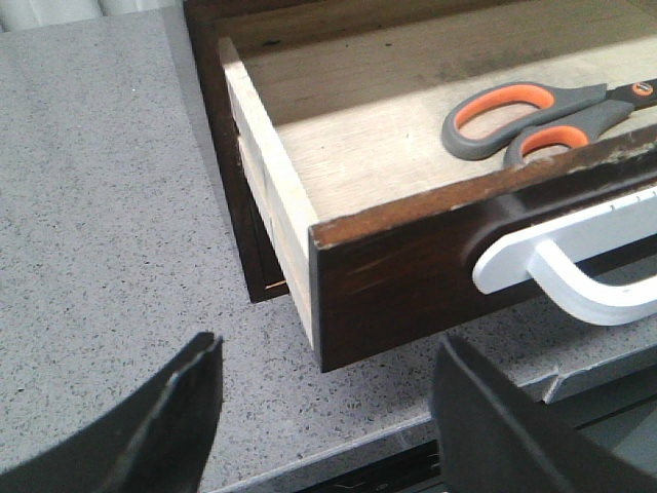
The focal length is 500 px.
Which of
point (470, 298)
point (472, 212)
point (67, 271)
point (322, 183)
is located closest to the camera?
point (472, 212)

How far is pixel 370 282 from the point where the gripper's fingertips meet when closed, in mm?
45

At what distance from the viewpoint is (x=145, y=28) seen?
64.3 centimetres

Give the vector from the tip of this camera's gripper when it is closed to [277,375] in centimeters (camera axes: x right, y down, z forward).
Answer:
(-3.2, 6.0, 20.1)

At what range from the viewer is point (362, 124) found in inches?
11.30

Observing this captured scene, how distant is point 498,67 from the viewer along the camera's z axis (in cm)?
32.2

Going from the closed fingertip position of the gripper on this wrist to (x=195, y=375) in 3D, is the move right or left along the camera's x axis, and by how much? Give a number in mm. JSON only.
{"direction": "left", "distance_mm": 23}

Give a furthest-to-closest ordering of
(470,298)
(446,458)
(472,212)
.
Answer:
(470,298), (472,212), (446,458)

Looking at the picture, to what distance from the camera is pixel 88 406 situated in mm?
307

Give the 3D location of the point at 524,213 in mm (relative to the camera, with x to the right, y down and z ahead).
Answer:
(61, -4, 159)

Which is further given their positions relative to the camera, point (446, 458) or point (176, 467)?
point (446, 458)

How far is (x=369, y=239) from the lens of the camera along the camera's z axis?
0.140 metres

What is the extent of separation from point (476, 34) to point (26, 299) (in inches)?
14.33

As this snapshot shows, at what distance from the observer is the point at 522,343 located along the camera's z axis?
327mm

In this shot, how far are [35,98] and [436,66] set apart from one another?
436mm

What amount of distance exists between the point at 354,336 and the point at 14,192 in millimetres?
387

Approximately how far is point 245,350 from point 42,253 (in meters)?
0.186

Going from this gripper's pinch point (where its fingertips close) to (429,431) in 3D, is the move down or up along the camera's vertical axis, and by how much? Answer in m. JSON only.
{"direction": "down", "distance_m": 0.089}

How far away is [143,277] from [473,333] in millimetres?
236

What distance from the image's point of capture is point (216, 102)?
9.30 inches

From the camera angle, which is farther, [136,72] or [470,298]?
[136,72]

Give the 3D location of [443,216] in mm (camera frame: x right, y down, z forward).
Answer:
(33, -3, 146)

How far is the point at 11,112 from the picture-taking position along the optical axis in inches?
20.52

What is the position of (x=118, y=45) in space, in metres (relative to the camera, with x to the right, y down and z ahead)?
(-0.253, -0.216, 0.613)

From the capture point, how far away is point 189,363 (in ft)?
0.306

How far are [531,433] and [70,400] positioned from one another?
0.308 m

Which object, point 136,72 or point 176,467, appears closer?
point 176,467
